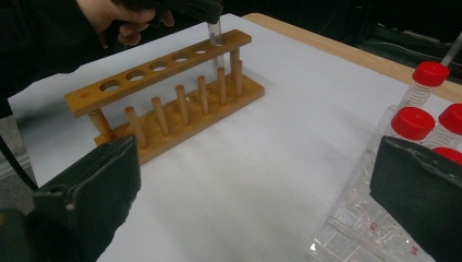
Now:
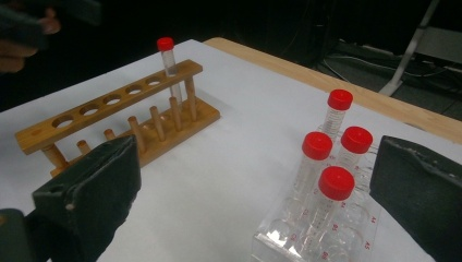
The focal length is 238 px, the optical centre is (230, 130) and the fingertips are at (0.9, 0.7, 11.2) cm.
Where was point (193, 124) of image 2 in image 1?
[237, 100]
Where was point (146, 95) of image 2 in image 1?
[192, 64]
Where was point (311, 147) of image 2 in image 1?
[407, 124]
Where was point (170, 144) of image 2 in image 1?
[213, 119]
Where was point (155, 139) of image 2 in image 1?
[198, 112]
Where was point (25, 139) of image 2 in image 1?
[74, 101]
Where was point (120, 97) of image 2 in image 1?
[166, 65]
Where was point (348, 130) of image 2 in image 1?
[451, 107]
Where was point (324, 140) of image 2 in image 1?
[423, 117]
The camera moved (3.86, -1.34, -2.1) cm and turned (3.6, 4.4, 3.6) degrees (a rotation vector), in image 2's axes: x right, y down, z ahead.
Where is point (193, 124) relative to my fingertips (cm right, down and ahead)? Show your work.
Match in image 1: (237, 100)
Lens distortion: small
With the camera's turn undone = (237, 100) rotated by (-3.6, -4.4, -3.6) degrees = (217, 115)
Parallax in x = 217 - 193 = 24 px
Pixels from centre = 217 - 230 = -13 px
Depth = (focal length * move right - pixels from centre * move ahead) / parallax = (238 * 3.86 - (-13) * (-2.1)) / 24 = (918.68 - 27.3) / 24 = 891.38 / 24 = 37.1 cm
Right of the camera = (x - centre x) * depth / focal length = (193 - 230) * 37.1 / 238 = -5.8 cm
Down from the camera = (y - centre y) * depth / focal length = (124 - 130) * 37.1 / 238 = -0.9 cm
Offset = (right, down, depth) - fingertips = (-5.8, -0.9, 37.1) - (0.9, 0.7, 11.2) = (-6.7, -1.6, 25.9) cm
Would closing now pinch that exact spot? no
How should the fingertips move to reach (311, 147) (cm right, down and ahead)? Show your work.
Match in image 1: (407, 124)
Lens distortion: small
With the camera's turn undone = (407, 124) rotated by (-3.6, -4.4, -3.6) degrees = (380, 129)
Parallax in x = 380 - 311 = 69 px
Pixels from centre = 380 - 230 = 150 px
Depth = (focal length * move right - pixels from centre * move ahead) / parallax = (238 * 3.86 - 150 * (-2.1)) / 69 = (918.68 - (-315)) / 69 = 1233.68 / 69 = 17.9 cm
Right of the camera = (x - centre x) * depth / focal length = (311 - 230) * 17.9 / 238 = 6.1 cm
Down from the camera = (y - centre y) * depth / focal length = (147 - 130) * 17.9 / 238 = 1.3 cm
Offset = (right, down, depth) - fingertips = (6.1, 1.3, 17.9) - (0.9, 0.7, 11.2) = (5.2, 0.6, 6.7) cm
Would closing now pinch that exact spot? no
